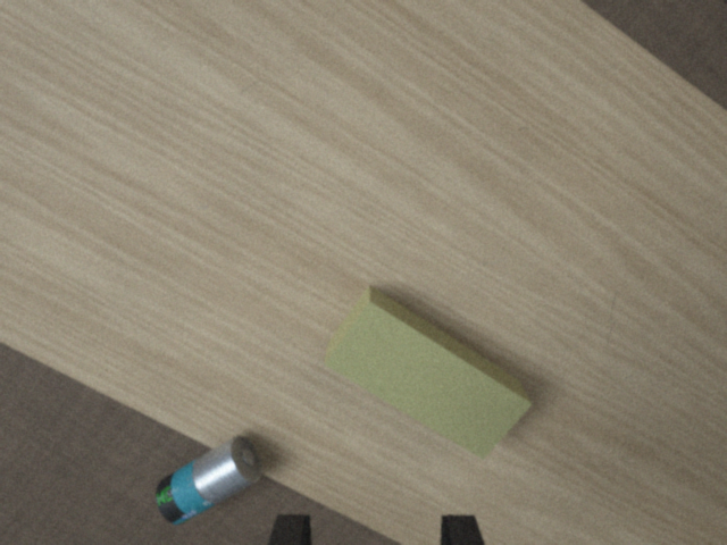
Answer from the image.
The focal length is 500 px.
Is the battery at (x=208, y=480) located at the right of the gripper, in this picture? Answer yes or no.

no

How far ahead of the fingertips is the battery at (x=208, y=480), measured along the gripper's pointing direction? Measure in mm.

101 millimeters

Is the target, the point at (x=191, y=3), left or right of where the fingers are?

left

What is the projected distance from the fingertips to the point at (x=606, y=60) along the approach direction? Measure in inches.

5.0 inches

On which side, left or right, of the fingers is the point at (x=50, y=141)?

left

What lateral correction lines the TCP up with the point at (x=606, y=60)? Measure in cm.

10.0 centimeters right

